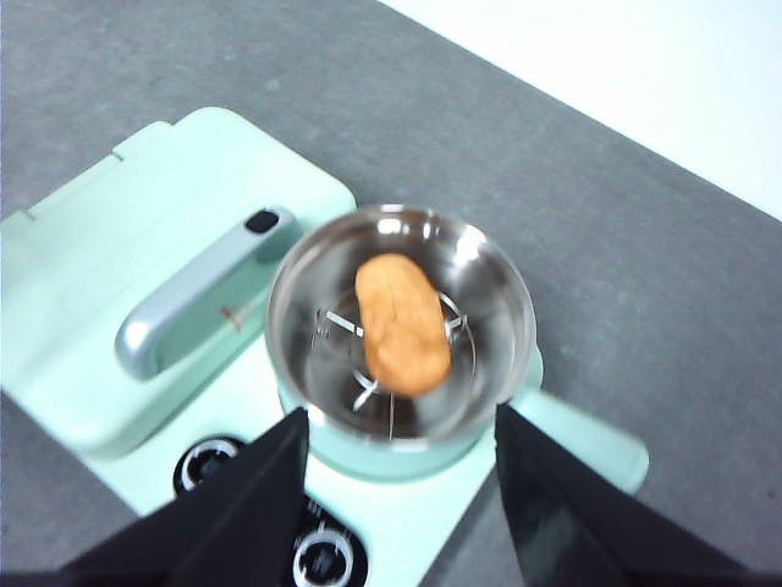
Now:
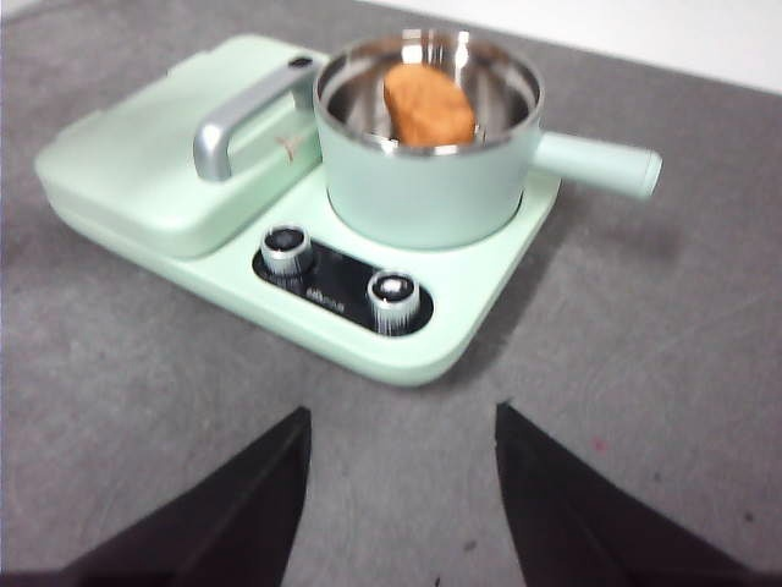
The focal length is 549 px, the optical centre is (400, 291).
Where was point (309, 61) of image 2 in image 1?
[273, 221]
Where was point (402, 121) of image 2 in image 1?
[367, 350]
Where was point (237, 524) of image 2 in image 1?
on the gripper
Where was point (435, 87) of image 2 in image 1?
[412, 308]
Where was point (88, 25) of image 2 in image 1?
out of view
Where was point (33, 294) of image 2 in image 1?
out of view
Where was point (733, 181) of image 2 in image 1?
[733, 367]
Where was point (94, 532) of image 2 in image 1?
out of view
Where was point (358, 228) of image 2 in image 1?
hidden
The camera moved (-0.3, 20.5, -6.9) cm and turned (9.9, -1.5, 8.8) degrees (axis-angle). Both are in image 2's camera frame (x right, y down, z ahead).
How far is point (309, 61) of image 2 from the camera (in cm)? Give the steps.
Match in image 1: (273, 221)
Lens distortion: small
Without the rotation = (273, 221) rotated by (-9.9, 1.5, -8.8) degrees = (287, 335)
Parallax in y = 335 - 61 = 274 px
Pixels from centre = 335 - 291 = 44 px
Depth = (focal length × move down - pixels from centre × move ahead) / parallax = (549 × 20.5 - 44 × (-6.9)) / 274 = (11254.5 - (-303.6)) / 274 = 11558.1 / 274 = 42.2 cm
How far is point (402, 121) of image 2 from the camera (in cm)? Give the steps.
Match in image 1: (367, 350)
Lens distortion: small
Without the rotation = (367, 350) rotated by (-9.9, 1.5, -8.8) degrees = (398, 452)
Parallax in y = 452 - 121 = 331 px
Pixels from centre = 452 - 291 = 161 px
Depth = (focal length × move down - pixels from centre × move ahead) / parallax = (549 × 20.5 - 161 × (-6.9)) / 331 = (11254.5 - (-1110.9)) / 331 = 12365.4 / 331 = 37.4 cm
